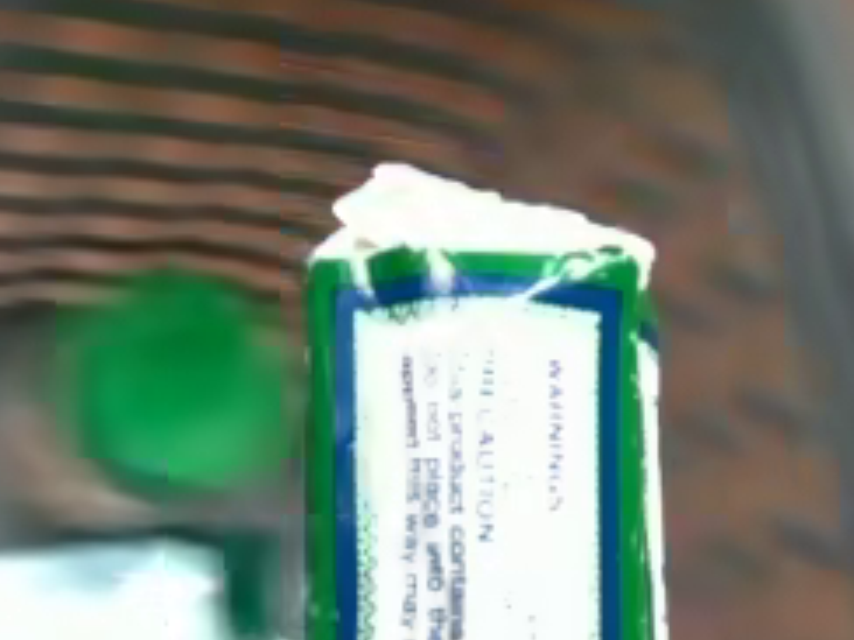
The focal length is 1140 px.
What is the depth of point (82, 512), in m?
0.362
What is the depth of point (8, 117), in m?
0.258
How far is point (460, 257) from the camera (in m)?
0.083
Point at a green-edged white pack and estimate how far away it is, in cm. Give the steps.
Position in the image: (474, 557)
Edge pixels: (313, 606), (663, 606)
Apparent span = 663 - 313 = 350 px
Real span: about 2.5 cm
Depth = focal length * real span / apparent span = 1140 * 2.5 / 350 = 8.1 cm
